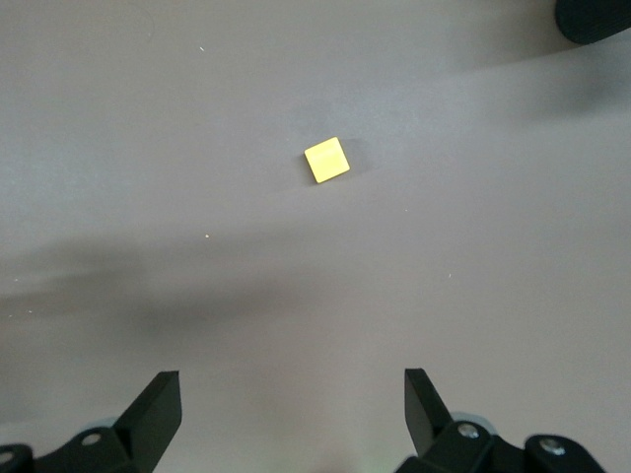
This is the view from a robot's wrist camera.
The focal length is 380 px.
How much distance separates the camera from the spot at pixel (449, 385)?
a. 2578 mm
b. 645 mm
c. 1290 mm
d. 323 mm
b.
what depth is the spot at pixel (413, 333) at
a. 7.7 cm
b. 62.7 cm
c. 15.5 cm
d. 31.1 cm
b.
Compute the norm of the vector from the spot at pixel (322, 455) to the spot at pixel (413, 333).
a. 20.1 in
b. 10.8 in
b.
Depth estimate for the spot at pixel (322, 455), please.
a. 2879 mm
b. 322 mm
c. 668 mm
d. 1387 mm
c.
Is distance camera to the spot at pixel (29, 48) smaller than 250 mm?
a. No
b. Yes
a.
